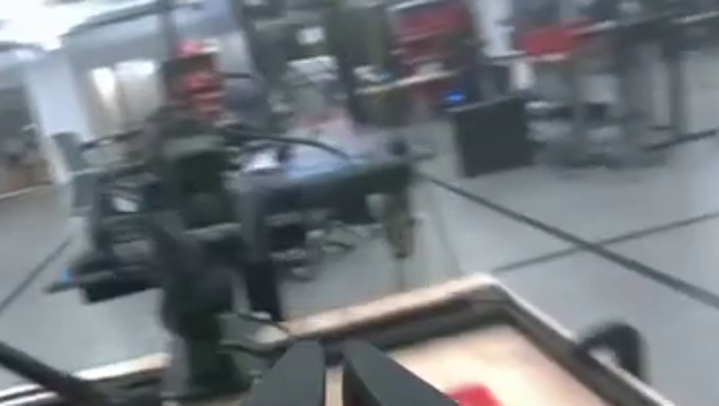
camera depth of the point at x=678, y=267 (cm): 305
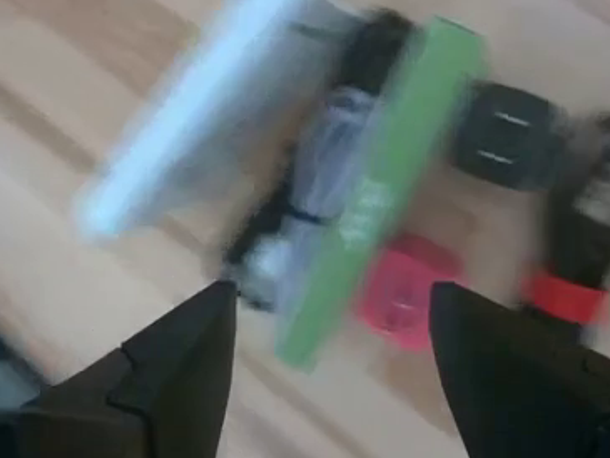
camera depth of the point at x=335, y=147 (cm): 22
